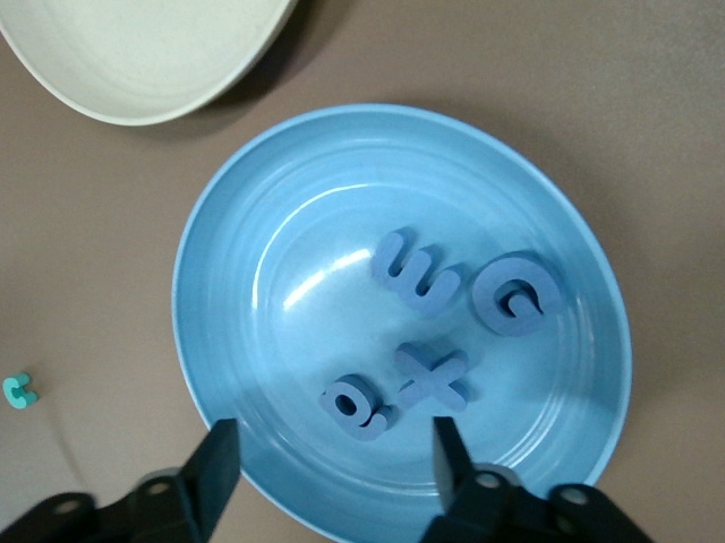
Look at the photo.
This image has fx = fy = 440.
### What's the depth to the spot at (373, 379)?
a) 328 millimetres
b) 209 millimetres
b)

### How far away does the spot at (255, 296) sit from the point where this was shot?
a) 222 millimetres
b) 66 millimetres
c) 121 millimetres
a)

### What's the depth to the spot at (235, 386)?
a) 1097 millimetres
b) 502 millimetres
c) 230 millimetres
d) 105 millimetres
c)

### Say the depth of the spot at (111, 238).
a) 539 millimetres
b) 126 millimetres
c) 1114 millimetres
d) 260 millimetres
d)

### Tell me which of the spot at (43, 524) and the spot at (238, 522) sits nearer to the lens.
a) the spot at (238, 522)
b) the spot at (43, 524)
b)

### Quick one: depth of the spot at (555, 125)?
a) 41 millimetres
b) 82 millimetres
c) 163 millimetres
c)

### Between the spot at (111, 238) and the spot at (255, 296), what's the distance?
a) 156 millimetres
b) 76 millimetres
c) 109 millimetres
c)

